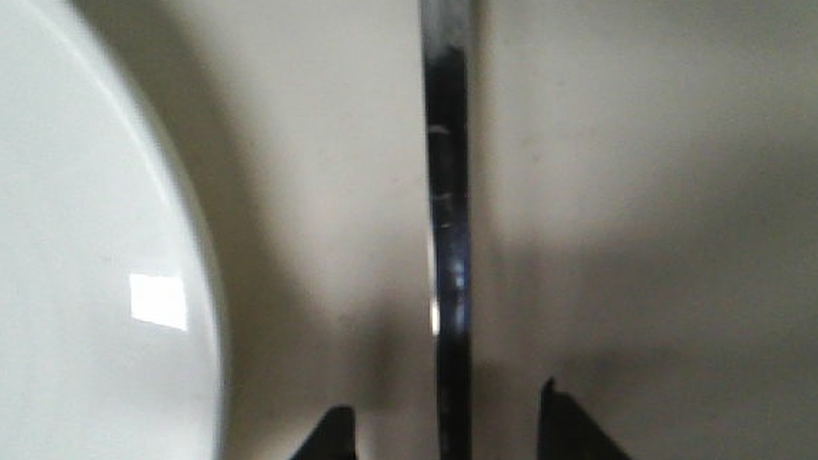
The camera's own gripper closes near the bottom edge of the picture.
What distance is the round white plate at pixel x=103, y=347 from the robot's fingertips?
about 7.3 centimeters
